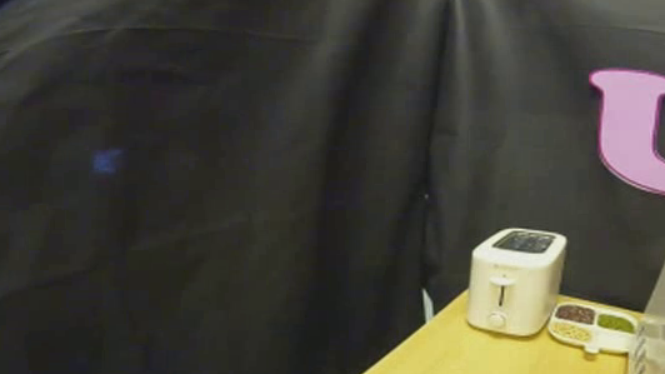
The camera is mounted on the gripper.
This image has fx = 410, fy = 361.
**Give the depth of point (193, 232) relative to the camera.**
Approx. 514 mm.

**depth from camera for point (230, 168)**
Approx. 542 mm.

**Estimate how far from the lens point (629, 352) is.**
Approx. 399 mm.

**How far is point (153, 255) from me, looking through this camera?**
Approx. 479 mm.

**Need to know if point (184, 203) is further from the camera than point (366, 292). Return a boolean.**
False

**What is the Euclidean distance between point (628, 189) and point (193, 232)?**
Approx. 690 mm.

